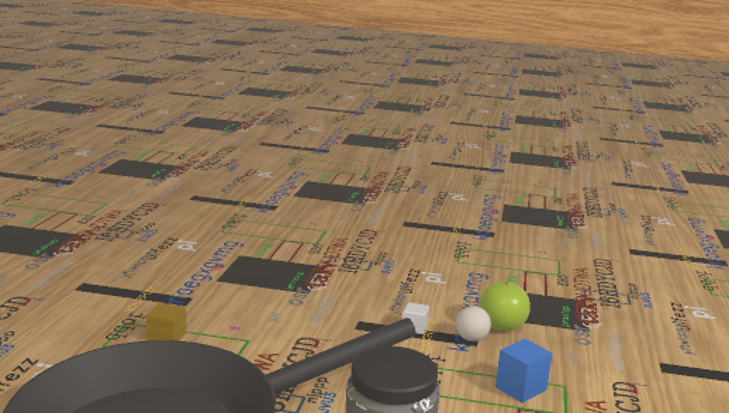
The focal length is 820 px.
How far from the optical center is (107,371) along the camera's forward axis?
2.773 feet

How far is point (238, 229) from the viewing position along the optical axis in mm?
1297

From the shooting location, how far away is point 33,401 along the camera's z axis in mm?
778

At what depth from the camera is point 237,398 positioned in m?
0.83

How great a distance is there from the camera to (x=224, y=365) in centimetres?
85.0

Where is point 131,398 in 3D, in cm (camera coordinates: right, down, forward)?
(-23.6, 19.4, 83.8)

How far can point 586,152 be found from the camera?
184.6cm

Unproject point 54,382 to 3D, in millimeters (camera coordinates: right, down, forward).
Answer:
(-301, 171, 806)

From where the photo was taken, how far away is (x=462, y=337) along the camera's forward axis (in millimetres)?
999

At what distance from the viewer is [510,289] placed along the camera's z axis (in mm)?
1000

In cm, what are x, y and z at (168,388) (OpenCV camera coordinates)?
(-20.4, 18.9, 85.8)

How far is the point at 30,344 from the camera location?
3.072 feet
